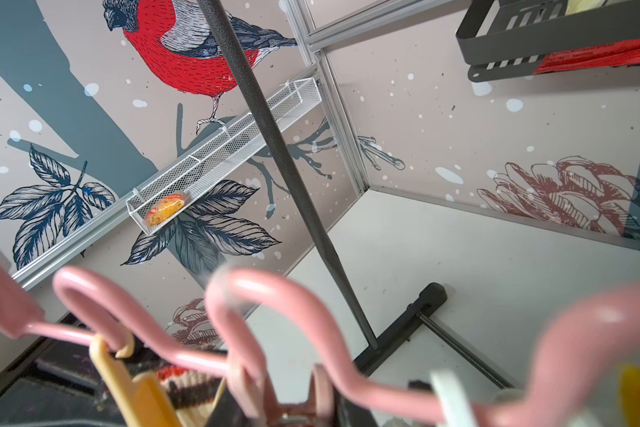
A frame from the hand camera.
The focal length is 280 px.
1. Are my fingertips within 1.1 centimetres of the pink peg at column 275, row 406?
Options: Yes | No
No
